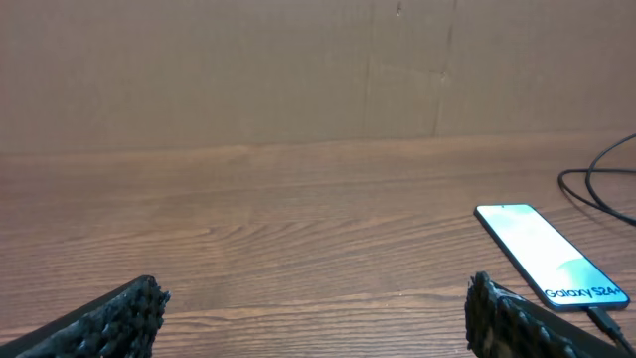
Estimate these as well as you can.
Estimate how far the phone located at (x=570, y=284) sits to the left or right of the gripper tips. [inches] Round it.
10 right
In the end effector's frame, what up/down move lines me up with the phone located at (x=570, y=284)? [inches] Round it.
6 down
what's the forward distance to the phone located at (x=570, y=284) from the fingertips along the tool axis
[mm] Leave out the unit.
160
